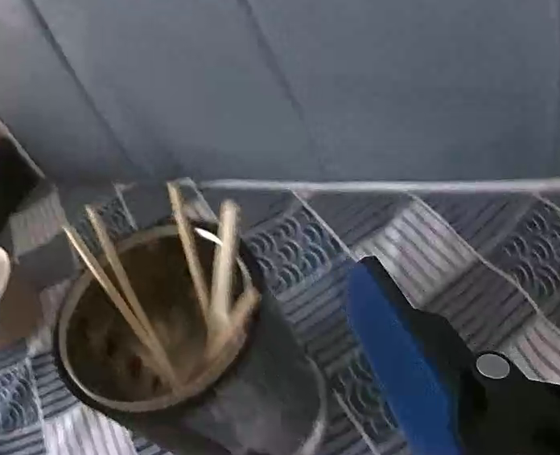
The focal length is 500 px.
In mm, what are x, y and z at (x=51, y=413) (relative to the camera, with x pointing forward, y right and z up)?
(379, -186, -171)

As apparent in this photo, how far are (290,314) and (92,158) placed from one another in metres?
0.30

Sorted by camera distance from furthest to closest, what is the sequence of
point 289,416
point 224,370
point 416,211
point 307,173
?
point 307,173 > point 416,211 > point 289,416 > point 224,370

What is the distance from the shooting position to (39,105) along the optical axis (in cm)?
47.9

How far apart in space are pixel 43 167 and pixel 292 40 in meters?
0.41

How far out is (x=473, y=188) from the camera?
1.320 feet

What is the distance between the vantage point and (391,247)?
399 millimetres

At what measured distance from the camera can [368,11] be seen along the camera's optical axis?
292mm

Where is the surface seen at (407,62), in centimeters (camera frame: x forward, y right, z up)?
(31.7, 9.0, 10.7)

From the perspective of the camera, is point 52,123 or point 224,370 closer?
point 224,370

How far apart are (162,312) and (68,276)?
0.855 ft

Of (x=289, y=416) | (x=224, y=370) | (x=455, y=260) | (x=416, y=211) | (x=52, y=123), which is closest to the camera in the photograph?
(x=224, y=370)

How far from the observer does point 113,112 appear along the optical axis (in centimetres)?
45.2

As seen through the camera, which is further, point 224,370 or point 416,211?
point 416,211

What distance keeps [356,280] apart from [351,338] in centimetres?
25.7

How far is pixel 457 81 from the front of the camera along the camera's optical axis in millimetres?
318

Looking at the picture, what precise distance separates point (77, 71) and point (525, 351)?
0.44m

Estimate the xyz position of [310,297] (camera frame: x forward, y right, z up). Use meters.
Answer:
(0.394, 0.025, -0.056)

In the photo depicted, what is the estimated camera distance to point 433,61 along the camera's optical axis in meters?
0.31

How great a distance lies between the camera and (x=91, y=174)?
56.0cm

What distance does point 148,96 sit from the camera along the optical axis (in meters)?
0.42

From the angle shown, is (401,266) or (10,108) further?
(10,108)

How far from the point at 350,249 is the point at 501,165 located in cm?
14.3
